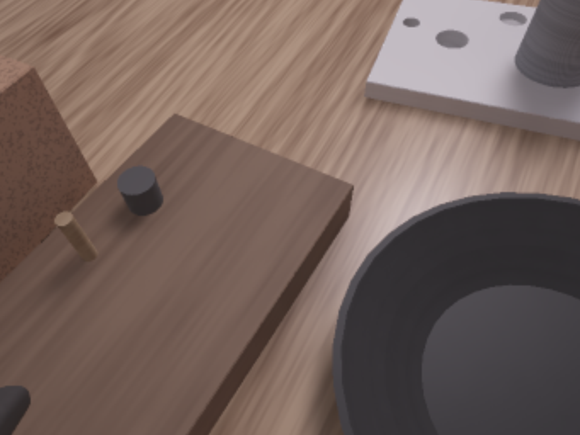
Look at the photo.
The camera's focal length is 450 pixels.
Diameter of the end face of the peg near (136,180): 1.6 cm
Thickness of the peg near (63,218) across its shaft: 0.7 cm
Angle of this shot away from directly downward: 37°
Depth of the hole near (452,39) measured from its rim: 0.8 cm
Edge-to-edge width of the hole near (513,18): 1.6 cm
